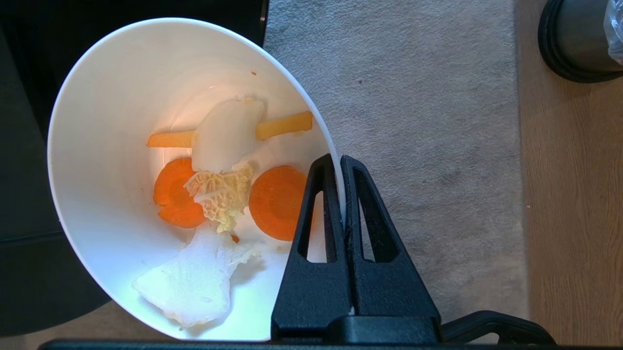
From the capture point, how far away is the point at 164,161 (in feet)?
0.525

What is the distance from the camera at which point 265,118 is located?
0.143 m

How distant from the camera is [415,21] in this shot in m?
0.668

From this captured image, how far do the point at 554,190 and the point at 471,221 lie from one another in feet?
0.633

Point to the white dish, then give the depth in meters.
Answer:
[121, 121], 0.140 meters

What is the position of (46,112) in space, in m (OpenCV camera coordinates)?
(-0.290, -0.071, 0.336)

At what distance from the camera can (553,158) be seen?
69.5 centimetres

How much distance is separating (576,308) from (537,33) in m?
0.659

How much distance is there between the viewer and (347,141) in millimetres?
740

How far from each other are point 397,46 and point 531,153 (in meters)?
0.383

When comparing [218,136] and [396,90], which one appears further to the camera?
[396,90]

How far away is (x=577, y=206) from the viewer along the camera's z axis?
2.337 ft

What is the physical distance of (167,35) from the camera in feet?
0.365

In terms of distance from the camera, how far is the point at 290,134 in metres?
0.144

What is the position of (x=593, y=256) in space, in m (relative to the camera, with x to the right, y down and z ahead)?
(0.656, 0.187, 0.732)

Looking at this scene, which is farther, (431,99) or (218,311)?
(431,99)

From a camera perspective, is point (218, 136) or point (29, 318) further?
point (29, 318)

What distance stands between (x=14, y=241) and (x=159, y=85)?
39.8cm
